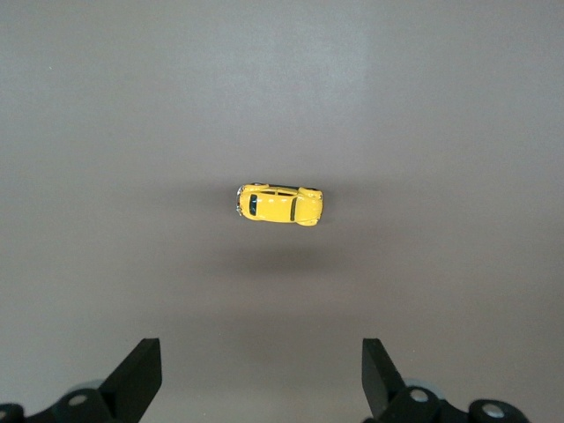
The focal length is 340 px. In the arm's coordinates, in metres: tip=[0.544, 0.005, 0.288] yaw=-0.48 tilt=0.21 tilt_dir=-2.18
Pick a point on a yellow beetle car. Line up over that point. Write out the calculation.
Yellow beetle car: pixel (261, 202)
Where the gripper would land: (281, 204)
Offset right in the image ≈ -0.025 m
Offset up in the image ≈ 0.002 m
Image right, in the arm's axes = (cos(yaw), sin(yaw)) = (cos(-0.48), sin(-0.48)) = (0.887, -0.462)
Image up, in the arm's axes = (-sin(yaw), cos(yaw)) = (0.462, 0.887)
Move = offset right · image right + offset up · image up = -0.025 · (0.887, -0.462) + 0.002 · (0.462, 0.887) = (-0.021, 0.013) m
Target = tip + move = (0.544, 0.005) + (-0.021, 0.013) = (0.523, 0.018) m
Distance to move = √((-0.021)² + 0.013²) = 0.025 m
Already lined up (within 0.02 m)? 0.025 ≥ 0.02, so no
